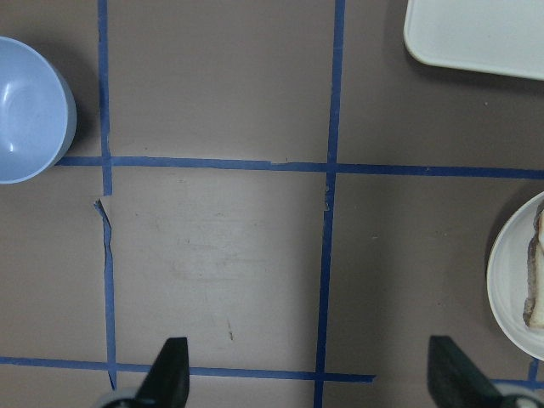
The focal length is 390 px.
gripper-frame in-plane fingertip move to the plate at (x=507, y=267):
right 23.8 cm; down 3.7 cm
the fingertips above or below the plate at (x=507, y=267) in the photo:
below
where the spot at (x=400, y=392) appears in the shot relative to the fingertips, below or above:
below
